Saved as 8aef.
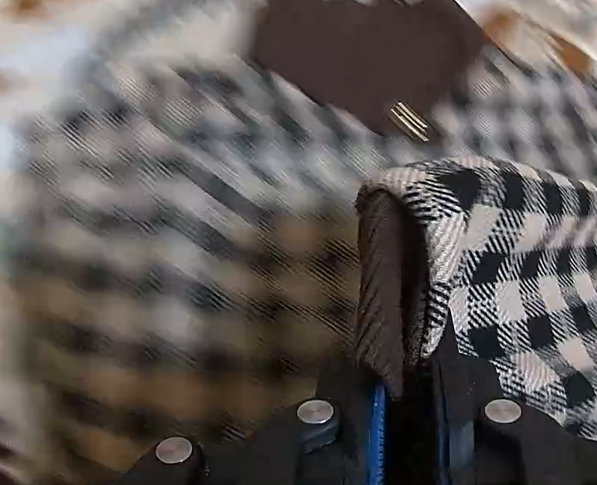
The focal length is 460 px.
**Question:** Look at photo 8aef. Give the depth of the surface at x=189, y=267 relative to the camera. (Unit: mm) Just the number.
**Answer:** 190

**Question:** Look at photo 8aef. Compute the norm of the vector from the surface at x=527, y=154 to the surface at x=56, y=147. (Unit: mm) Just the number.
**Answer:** 269

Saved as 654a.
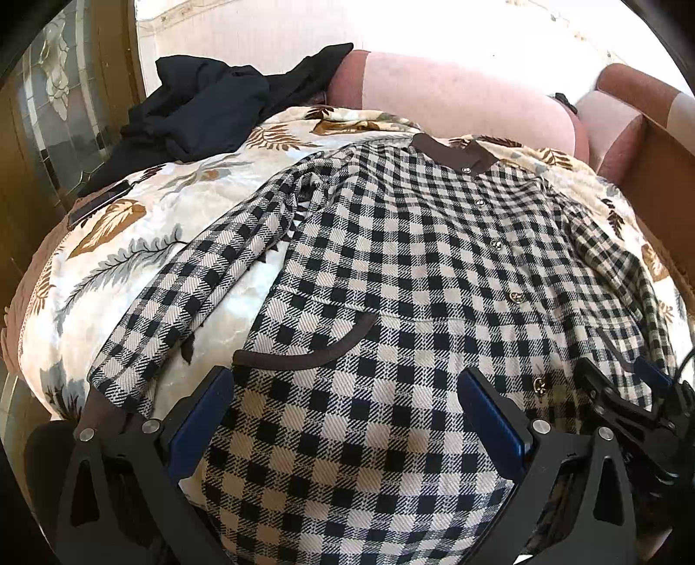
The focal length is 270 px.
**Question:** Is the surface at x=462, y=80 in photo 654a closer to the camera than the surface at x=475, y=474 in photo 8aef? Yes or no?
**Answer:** no

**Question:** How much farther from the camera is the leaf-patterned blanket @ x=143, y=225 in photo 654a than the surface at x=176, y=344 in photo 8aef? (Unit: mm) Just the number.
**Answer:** 103

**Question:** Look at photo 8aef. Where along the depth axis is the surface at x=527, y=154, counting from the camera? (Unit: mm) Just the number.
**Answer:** 259

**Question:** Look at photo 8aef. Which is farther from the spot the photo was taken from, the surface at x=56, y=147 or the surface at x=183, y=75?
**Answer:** surface at x=183, y=75

